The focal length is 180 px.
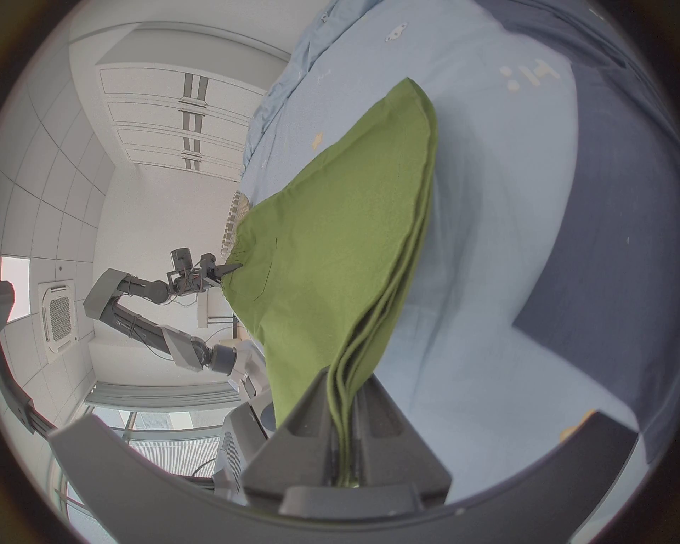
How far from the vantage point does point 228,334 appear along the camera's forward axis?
3.215 meters

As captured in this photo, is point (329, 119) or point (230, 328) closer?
point (329, 119)

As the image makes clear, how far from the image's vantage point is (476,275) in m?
0.096

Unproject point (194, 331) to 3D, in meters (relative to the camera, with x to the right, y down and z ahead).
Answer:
(-2.666, 1.070, 2.766)

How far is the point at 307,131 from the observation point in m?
0.316

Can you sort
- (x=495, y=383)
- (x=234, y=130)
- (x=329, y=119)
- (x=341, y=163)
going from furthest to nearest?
(x=234, y=130), (x=329, y=119), (x=341, y=163), (x=495, y=383)

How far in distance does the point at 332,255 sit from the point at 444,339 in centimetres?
11.8

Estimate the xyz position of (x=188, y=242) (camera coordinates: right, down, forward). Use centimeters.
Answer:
(-250.9, -50.6, 251.4)

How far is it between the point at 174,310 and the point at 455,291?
3876 millimetres

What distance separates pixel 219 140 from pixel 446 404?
2.269 metres

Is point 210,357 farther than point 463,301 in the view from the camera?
Yes

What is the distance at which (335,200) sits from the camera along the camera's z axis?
17.9cm

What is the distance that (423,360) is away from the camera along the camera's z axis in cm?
11.7

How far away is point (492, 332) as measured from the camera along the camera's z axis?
85mm

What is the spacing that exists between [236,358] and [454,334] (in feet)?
1.775

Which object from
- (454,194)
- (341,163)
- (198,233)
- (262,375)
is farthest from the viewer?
(198,233)

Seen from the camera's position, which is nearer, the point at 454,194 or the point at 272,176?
the point at 454,194

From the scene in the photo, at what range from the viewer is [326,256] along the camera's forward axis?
0.183m

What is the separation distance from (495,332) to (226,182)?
305.2 centimetres

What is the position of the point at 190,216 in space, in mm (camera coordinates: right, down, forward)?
(-2287, -875, 2278)

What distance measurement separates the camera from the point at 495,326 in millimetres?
84

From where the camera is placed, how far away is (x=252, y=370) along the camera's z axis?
0.399 metres
